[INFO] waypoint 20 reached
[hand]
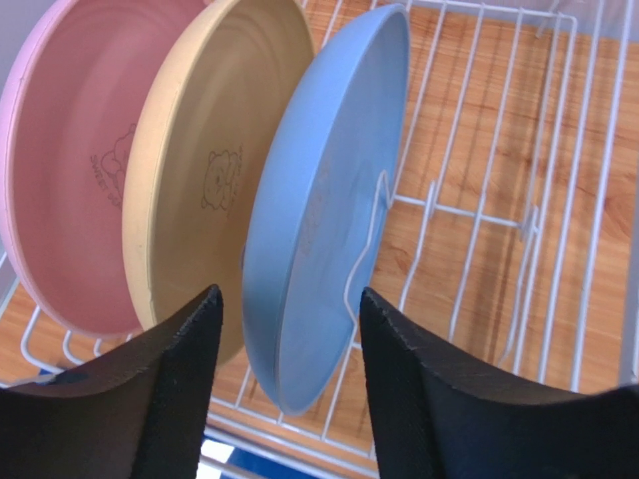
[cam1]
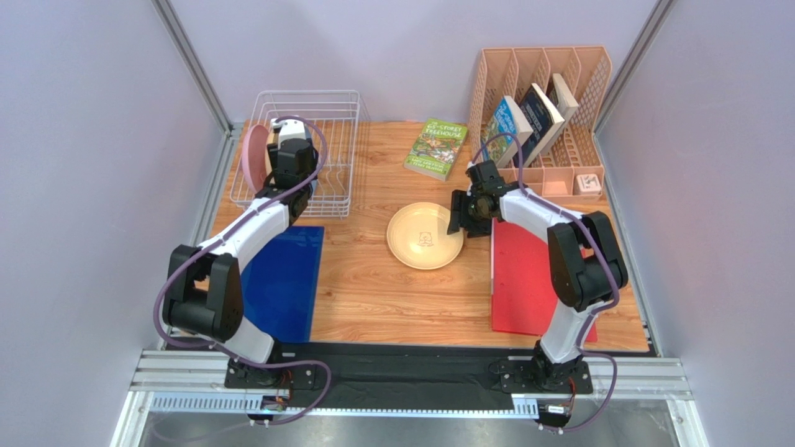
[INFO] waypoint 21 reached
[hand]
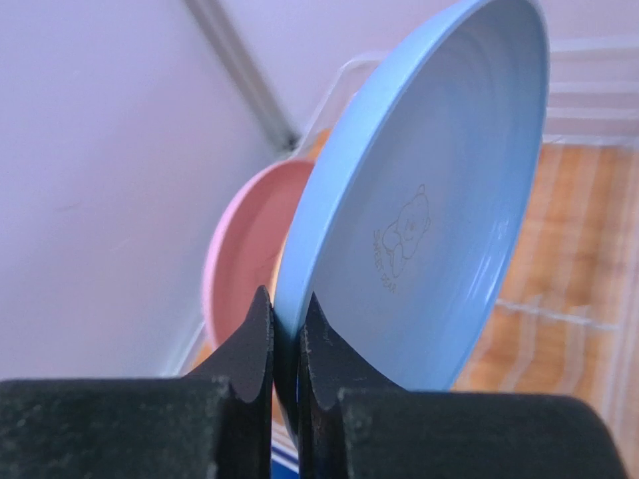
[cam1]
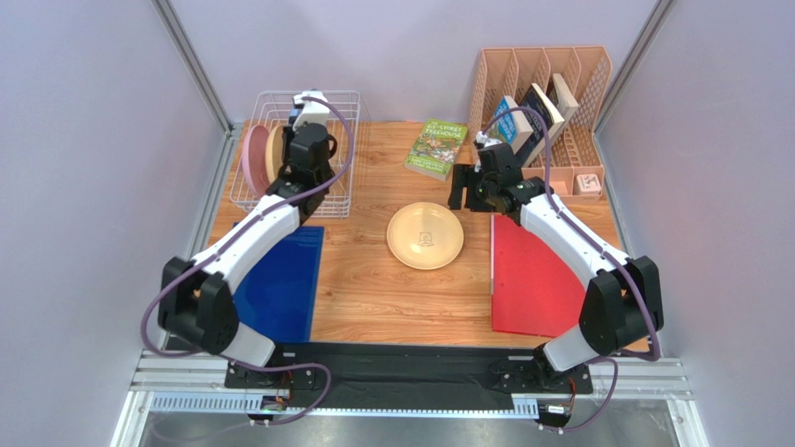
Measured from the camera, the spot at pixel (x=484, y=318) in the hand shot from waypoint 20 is 12 inches away.
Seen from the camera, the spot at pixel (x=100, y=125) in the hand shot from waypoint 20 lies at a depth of 9 inches.
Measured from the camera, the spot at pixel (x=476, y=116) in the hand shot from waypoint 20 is 14 inches away.
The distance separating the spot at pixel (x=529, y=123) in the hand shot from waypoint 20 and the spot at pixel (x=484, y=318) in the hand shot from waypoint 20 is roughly 7 inches.
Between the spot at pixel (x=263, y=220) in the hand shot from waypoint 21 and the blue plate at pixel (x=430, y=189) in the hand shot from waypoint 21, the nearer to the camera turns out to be the blue plate at pixel (x=430, y=189) in the hand shot from waypoint 21.
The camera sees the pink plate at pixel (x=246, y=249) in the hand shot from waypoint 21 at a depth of 14 inches.
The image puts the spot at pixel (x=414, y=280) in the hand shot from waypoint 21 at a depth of 8 inches.
